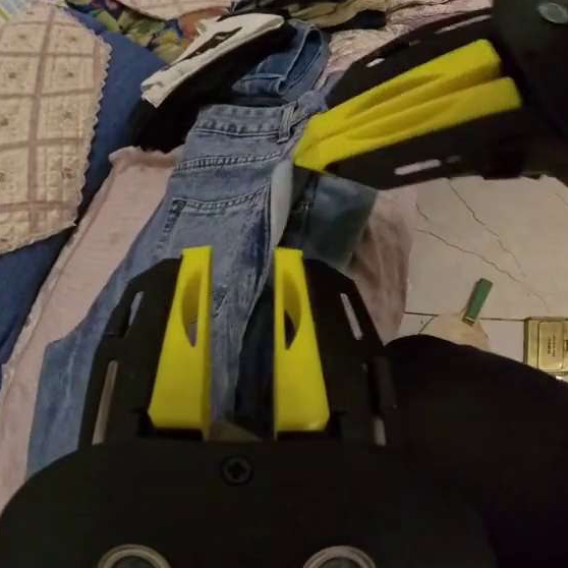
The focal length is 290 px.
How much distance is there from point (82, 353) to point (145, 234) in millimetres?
208

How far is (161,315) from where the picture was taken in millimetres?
84

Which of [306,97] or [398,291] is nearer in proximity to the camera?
[398,291]

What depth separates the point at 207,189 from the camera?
0.377 m

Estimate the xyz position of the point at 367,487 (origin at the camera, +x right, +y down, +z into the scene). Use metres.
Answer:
(0.019, 0.042, 0.051)

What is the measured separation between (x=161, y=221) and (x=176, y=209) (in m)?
0.032

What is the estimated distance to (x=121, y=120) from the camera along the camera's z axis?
2.025 ft

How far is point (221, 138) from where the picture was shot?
38.4cm

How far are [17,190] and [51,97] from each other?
11.39 inches

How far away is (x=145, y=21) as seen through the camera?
697 millimetres

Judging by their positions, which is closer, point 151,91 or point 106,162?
point 151,91

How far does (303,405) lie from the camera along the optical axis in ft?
0.230

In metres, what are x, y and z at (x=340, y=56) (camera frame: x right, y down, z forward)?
(0.134, -0.457, 0.469)

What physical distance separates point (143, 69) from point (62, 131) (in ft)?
1.183

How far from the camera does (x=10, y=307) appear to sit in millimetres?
483

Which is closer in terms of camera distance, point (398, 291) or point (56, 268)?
point (398, 291)

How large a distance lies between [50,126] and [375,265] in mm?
801

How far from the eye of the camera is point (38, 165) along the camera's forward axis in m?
0.481

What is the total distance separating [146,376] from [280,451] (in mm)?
40

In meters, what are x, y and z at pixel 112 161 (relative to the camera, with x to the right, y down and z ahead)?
(-0.428, -0.305, 0.591)

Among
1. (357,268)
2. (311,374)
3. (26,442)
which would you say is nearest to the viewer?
(311,374)

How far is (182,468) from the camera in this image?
49 millimetres

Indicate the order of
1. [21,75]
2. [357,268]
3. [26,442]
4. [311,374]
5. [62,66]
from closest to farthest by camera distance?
[311,374], [357,268], [26,442], [21,75], [62,66]
